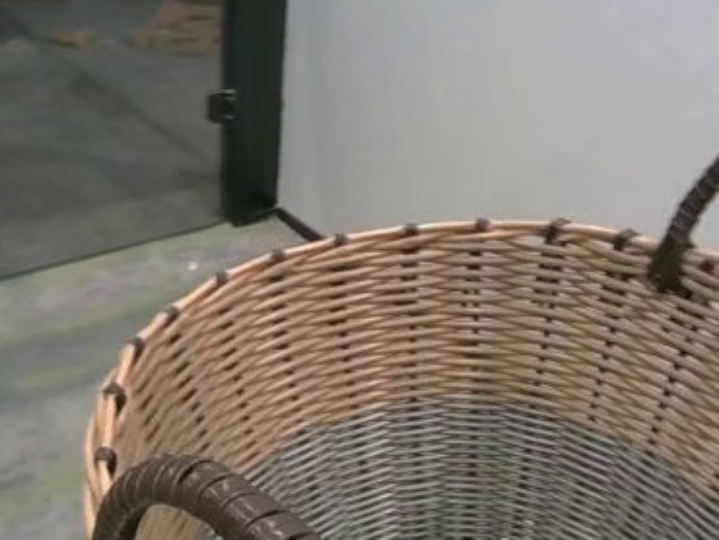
farther of the point at (331, 379) and the point at (14, 183)	The point at (14, 183).
farther of the point at (67, 257) and the point at (473, 119)	The point at (67, 257).
farther of the point at (706, 0) and the point at (535, 107)	The point at (535, 107).
the point at (541, 82) z distance from camera	1.5 m.
3D dist the point at (331, 379) to the point at (535, 107)	1.2 m.
spatial distance the point at (541, 82) to the point at (473, 119)	0.2 m.
